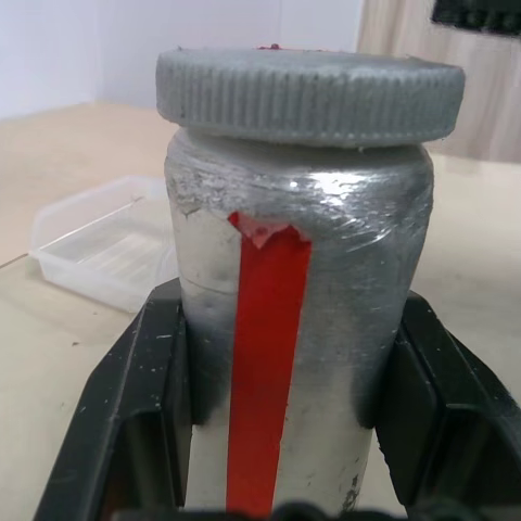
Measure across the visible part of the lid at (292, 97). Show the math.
True size ≈ 4.3 cm
Edge pixels: (158, 92), (459, 104)
Size in pixels = √((459 − 158)² + (104 − 92)²) = 301 px
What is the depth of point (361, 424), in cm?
7.8
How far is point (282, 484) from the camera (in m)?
0.079
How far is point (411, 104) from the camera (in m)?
0.055
